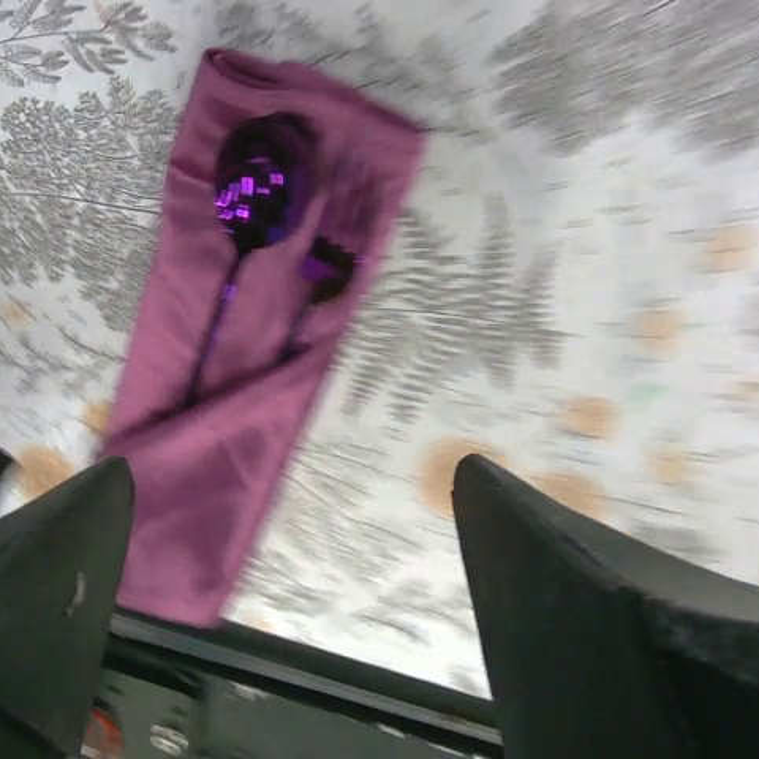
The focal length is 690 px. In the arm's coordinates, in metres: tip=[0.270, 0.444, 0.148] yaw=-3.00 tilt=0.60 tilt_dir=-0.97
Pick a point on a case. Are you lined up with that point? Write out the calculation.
Case: at (228, 411)
Spot straight below the gripper: (398, 317)
Gap right in the image ≈ -0.068 m
Gap up in the image ≈ -0.042 m
Image right, in the arm's axes = (cos(yaw), sin(yaw)) = (cos(-3.00), sin(-3.00)) = (-0.990, -0.141)
Image up, in the arm's axes = (-sin(yaw), cos(yaw)) = (0.141, -0.990)
Move = gap right * image right + gap up * image up = -0.068 * (-0.990, -0.141) + (-0.042) * (0.141, -0.990) = (0.061, 0.051) m
Goal = tip + move = (0.270, 0.444) + (0.061, 0.051) = (0.331, 0.495) m
Length of the move = sqrt(0.061^2 + 0.051^2) = 0.080 m
Lined up (within 0.02 m)? 0.080 >= 0.02, so no
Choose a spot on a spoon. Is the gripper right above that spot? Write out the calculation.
Spoon: at (256, 171)
Spot straight below the gripper: (398, 317)
Gap right in the image ≈ -0.045 m
Gap up in the image ≈ 0.058 m
Image right, in the arm's axes = (cos(yaw), sin(yaw)) = (cos(-3.00), sin(-3.00)) = (-0.990, -0.141)
Image up, in the arm's axes = (-sin(yaw), cos(yaw)) = (0.141, -0.990)
Move = gap right * image right + gap up * image up = -0.045 * (-0.990, -0.141) + 0.058 * (0.141, -0.990) = (0.053, -0.051) m
Goal = tip + move = (0.270, 0.444) + (0.053, -0.051) = (0.323, 0.393) m
Length of the move = sqrt(0.053^2 + (-0.051)^2) = 0.074 m
Lined up (within 0.02 m)? 0.074 >= 0.02, so no
